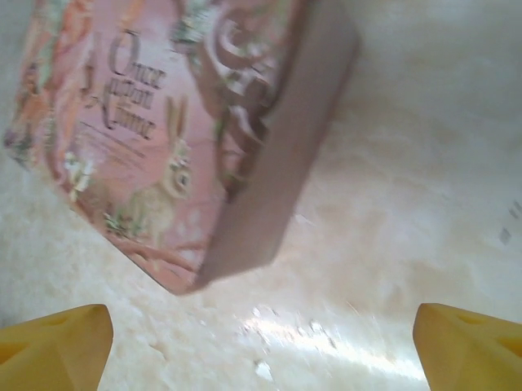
<question>Which way, and how far, should the hand shift sideways to be centered on the tin @ (163, 130)?
1) 53 mm to the left
2) 53 mm to the right</question>
<answer>1)</answer>
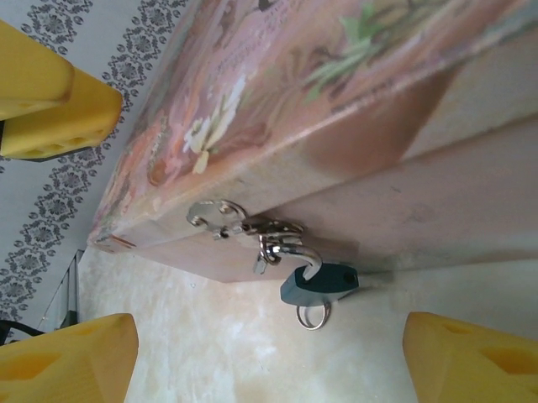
<question>Which way, and how far, should the hand shift sideways to be centered on the silvery hasp @ (244, 225)? Give it in millimeters.</question>
<answer>8 mm to the left</answer>
